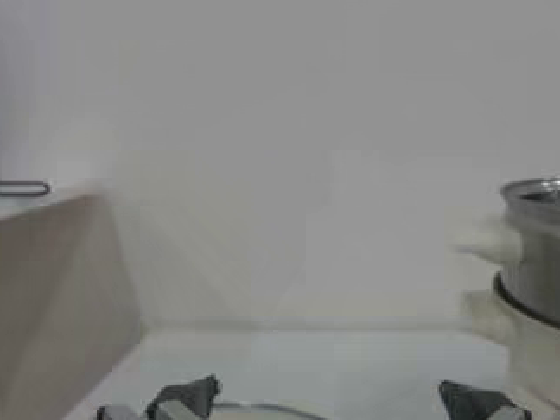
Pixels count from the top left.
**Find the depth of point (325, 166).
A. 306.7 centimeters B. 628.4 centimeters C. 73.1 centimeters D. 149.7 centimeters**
C. 73.1 centimeters

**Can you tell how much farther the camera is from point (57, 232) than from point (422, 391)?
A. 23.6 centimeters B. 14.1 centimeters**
A. 23.6 centimeters

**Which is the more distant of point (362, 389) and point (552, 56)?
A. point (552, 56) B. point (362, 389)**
A. point (552, 56)

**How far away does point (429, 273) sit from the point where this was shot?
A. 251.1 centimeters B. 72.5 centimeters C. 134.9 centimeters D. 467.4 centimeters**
B. 72.5 centimeters

